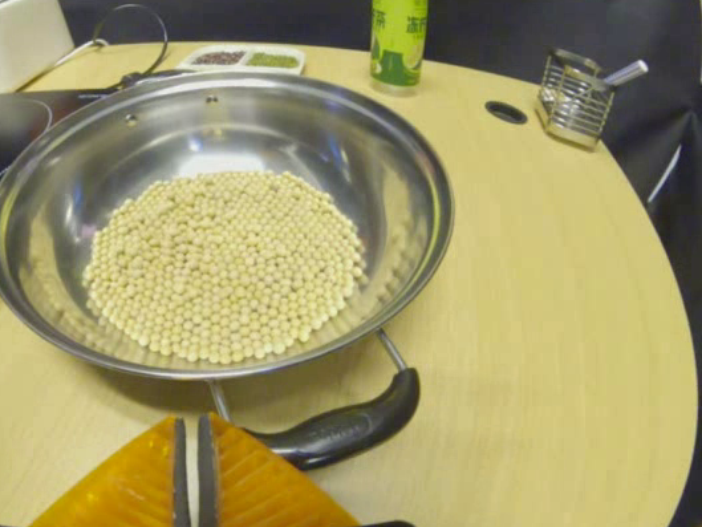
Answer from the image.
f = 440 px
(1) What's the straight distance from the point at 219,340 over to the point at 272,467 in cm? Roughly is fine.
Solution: Around 13 centimeters, point to point.
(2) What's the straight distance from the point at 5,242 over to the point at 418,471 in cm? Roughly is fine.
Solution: Around 27 centimeters, point to point.
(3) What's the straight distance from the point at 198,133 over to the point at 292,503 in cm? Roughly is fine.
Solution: Around 30 centimeters, point to point.
